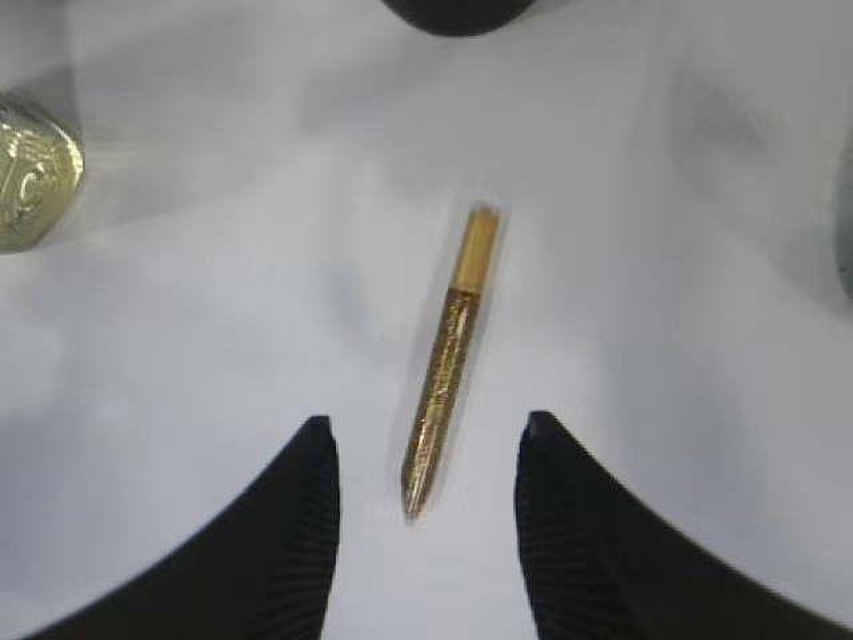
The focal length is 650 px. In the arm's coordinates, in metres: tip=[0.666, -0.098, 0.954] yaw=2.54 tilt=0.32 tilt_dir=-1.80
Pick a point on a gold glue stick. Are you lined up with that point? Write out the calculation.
Gold glue stick: pixel (449, 362)
Going straight down, the gripper lands at: (459, 312)
Error right in the picture ≈ -0.004 m
Error up in the picture ≈ -0.019 m
Picture right, in the arm's axes = (cos(yaw), sin(yaw)) = (cos(2.54), sin(2.54)) = (-0.824, 0.566)
Picture up, in the arm's axes = (-sin(yaw), cos(yaw)) = (-0.566, -0.824)
Move = error right × picture right + error up × picture up = -0.004 × (-0.824, 0.566) + (-0.019) × (-0.566, -0.824) = (0.014, 0.013) m
Goal = tip + move = (0.666, -0.098) + (0.014, 0.013) = (0.680, -0.085) m
Length of the move = √(0.014² + 0.013²) = 0.019 m
Lined up (within 0.02 m)? 0.019 < 0.02, so yes
